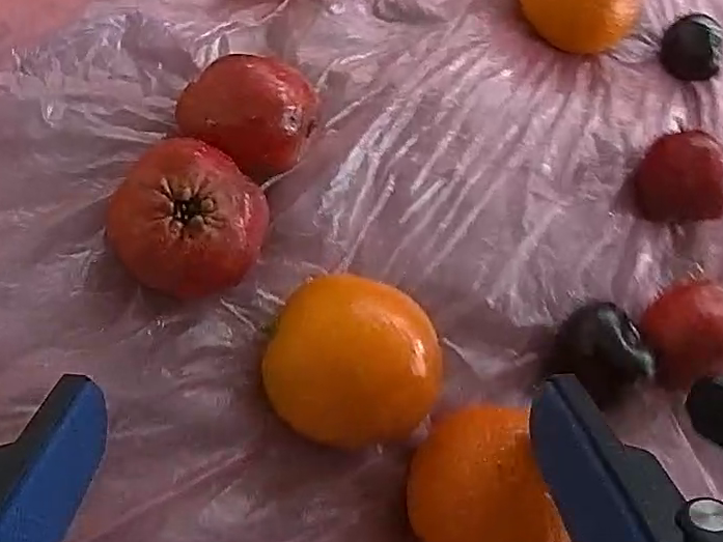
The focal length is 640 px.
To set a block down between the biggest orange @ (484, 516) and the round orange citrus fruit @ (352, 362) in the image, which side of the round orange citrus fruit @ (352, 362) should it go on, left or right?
Right.
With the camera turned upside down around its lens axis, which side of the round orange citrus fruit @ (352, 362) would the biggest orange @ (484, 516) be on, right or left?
Left.
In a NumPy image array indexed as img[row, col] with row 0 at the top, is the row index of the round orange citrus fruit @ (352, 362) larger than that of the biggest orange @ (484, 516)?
No.
